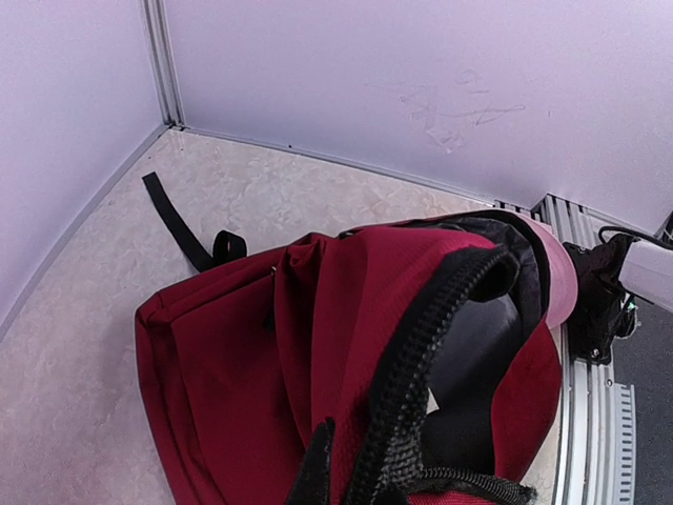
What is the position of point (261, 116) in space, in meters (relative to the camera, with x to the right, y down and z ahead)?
(-0.139, -0.249, 0.638)

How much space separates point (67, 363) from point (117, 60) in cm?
46.4

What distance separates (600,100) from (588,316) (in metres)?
0.32

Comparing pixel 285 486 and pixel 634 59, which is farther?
pixel 634 59

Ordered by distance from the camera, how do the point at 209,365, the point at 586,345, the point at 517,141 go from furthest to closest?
the point at 517,141
the point at 586,345
the point at 209,365

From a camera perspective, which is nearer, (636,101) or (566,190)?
(636,101)

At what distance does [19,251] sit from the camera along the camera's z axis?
393mm

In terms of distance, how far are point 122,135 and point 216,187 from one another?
0.730 ft

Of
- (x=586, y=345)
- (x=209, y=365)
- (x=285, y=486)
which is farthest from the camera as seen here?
(x=586, y=345)

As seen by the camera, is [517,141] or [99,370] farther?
[517,141]

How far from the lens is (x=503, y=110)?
0.51m

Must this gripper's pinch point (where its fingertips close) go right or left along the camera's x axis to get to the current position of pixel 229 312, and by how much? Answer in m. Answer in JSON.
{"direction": "left", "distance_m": 0.110}

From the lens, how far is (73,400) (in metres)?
0.32

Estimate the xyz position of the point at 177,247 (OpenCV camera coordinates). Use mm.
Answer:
(-213, -7, 464)

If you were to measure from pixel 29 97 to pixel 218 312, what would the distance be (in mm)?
391

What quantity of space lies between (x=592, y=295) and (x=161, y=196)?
63.3cm

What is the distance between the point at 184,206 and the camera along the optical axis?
20.10 inches

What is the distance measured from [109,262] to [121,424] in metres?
0.22

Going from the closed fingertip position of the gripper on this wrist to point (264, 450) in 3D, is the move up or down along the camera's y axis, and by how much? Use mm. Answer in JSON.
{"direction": "down", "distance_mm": 132}

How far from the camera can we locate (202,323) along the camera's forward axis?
356 mm

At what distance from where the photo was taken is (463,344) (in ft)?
1.14

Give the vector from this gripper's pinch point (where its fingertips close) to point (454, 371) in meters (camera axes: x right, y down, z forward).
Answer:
(0.113, 0.065, 0.244)

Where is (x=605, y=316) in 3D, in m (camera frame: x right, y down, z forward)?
(0.370, 0.087, 0.417)

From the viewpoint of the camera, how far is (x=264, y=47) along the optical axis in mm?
531

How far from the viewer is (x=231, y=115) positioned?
2.135 ft

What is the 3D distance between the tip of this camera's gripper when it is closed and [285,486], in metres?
0.26

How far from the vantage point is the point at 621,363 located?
39.3 cm
